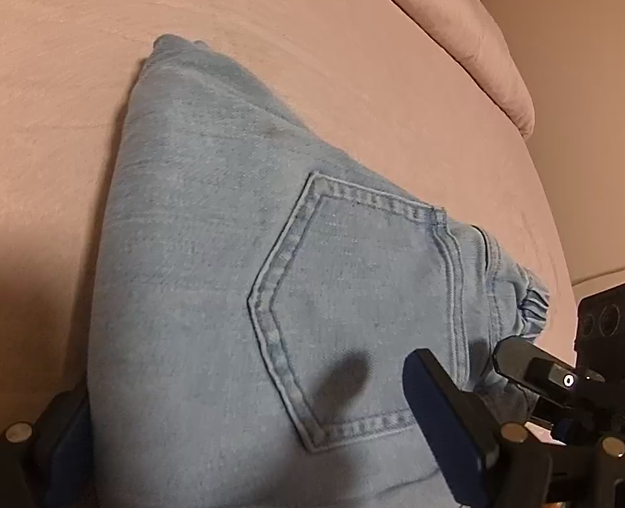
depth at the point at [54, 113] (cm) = 9.7
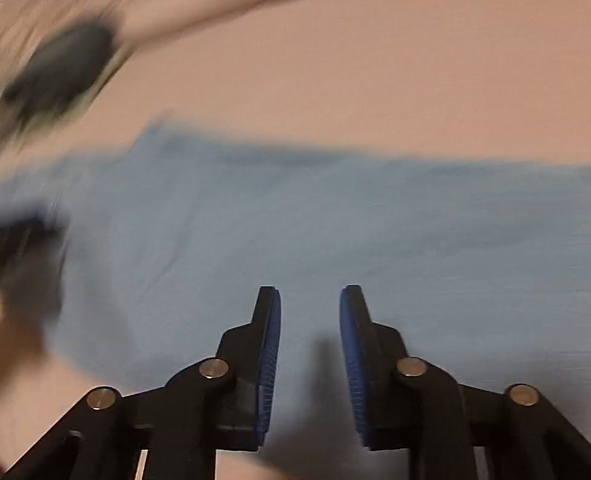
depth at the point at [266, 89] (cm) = 33.2
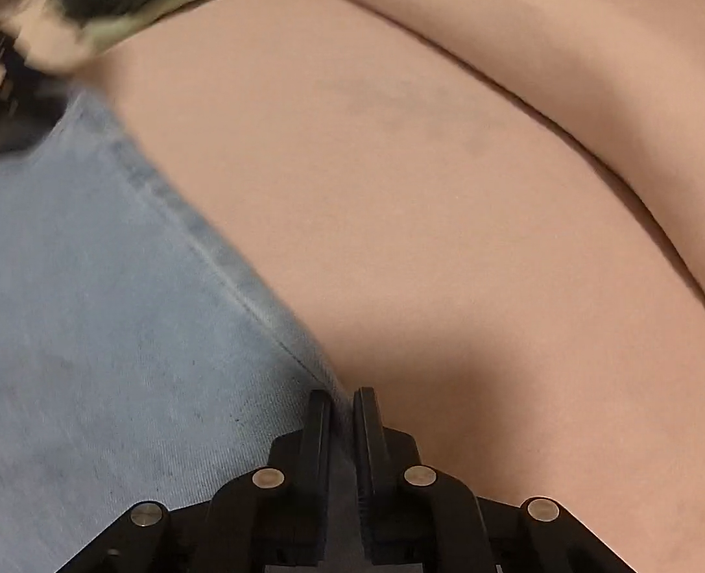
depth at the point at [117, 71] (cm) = 19.3
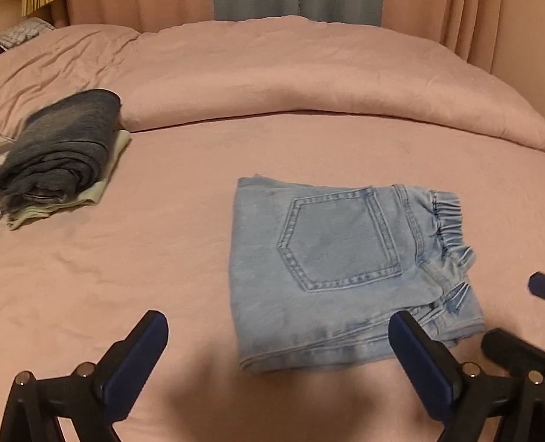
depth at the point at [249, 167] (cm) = 32.4
